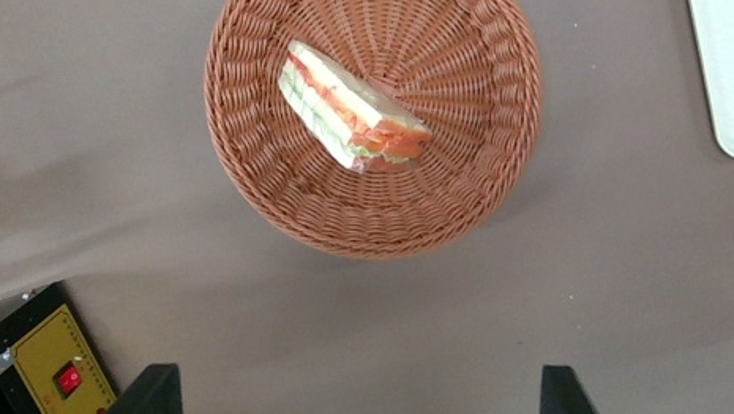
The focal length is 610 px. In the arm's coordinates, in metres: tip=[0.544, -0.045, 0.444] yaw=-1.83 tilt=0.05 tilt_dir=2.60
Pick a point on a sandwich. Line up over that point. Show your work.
Sandwich: at (367, 130)
Going straight down, the gripper lands at: (400, 148)
Offset right in the image ≈ -0.024 m
Offset up in the image ≈ 0.021 m
Image right, in the arm's axes = (cos(yaw), sin(yaw)) = (cos(-1.83), sin(-1.83)) = (-0.256, -0.967)
Image up, in the arm's axes = (-sin(yaw), cos(yaw)) = (0.967, -0.256)
Move = offset right × image right + offset up × image up = -0.024 × (-0.256, -0.967) + 0.021 × (0.967, -0.256) = (0.026, 0.018) m
New position = tip + move = (0.544, -0.045) + (0.026, 0.018) = (0.570, -0.027) m
Length of the move = √(0.026² + 0.018²) = 0.032 m
Lined up before the move (within 0.02 m)? 0.032 ≥ 0.02, so no
